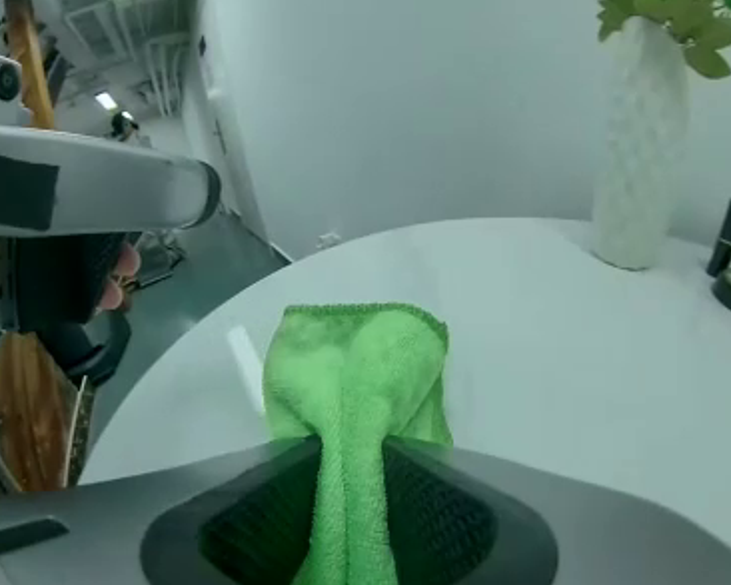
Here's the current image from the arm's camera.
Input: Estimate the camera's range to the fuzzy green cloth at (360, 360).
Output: ~0.101 meters
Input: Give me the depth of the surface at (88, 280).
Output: ~0.103 meters
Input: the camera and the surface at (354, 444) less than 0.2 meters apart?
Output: yes
